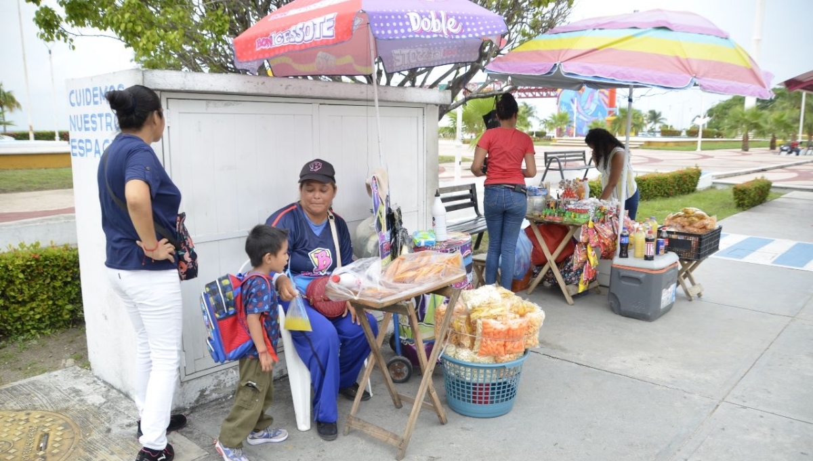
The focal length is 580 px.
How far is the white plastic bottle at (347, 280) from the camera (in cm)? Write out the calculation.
Endpoints: (331, 275), (360, 286)
Actual size ≈ 16.8 cm
Size in the image = √((360 - 331)² + (286 - 275)²) = 31 px
Distance from the camera = focal length × actual size / size in the image = 580 × 16.8 / 31 = 314.3 cm
